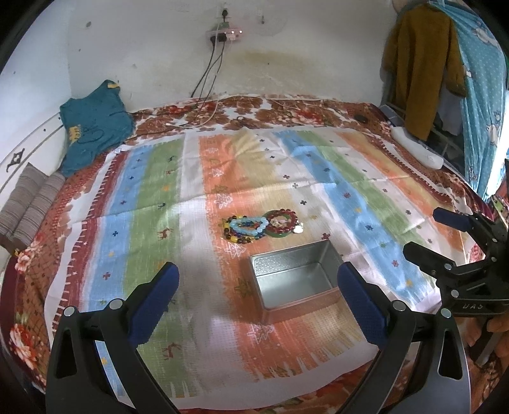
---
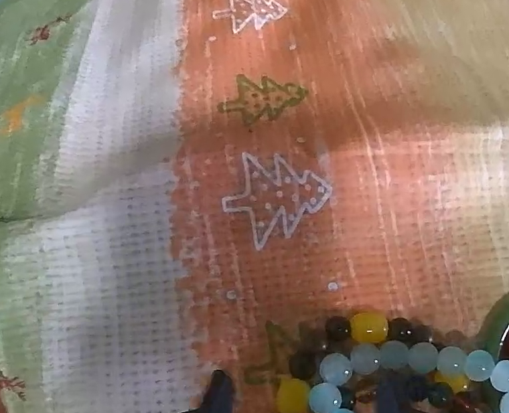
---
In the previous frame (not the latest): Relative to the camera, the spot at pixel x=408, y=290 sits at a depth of 300 mm.
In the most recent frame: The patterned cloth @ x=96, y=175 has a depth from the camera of 186 mm.
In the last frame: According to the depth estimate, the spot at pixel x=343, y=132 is 171 mm from the camera.
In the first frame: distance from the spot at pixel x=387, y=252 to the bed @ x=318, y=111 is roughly 899 mm
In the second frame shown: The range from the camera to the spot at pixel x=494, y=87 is 182 mm.
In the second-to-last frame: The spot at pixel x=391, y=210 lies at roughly 488 mm from the camera.
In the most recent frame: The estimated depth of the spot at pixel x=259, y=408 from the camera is 137 mm.
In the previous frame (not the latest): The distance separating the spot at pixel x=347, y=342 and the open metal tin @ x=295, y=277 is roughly 150 mm.
